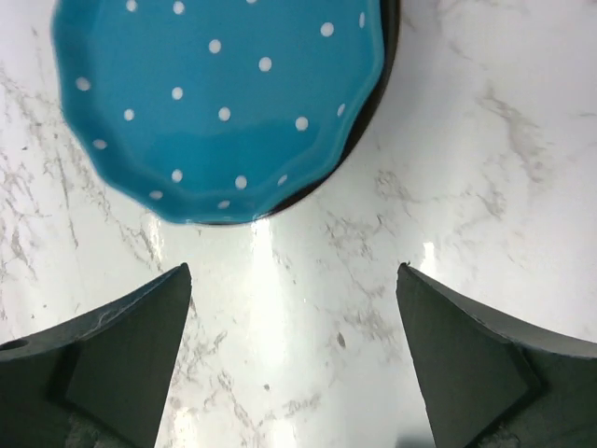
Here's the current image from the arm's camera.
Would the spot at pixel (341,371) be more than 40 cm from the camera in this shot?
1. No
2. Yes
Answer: 1.
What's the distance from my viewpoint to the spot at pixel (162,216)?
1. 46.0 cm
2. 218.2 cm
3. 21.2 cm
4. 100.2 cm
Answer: 3.
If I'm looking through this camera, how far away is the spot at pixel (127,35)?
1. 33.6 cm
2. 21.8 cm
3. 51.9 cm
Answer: 2.
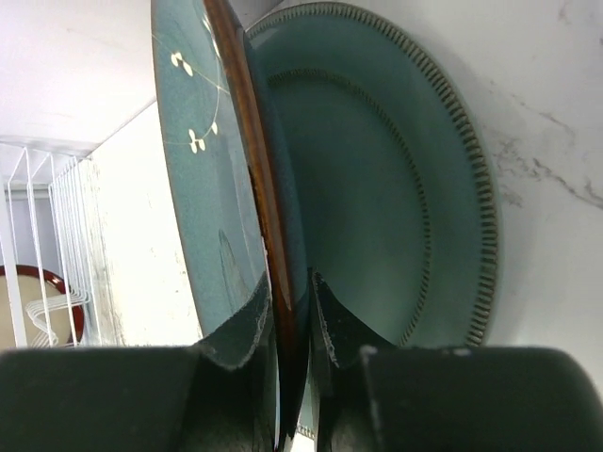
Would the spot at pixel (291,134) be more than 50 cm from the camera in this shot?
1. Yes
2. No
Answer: 2.
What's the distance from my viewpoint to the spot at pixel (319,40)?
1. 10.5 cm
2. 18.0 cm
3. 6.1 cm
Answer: 2.
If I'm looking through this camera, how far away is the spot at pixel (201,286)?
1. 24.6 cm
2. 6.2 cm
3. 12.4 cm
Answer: 1.
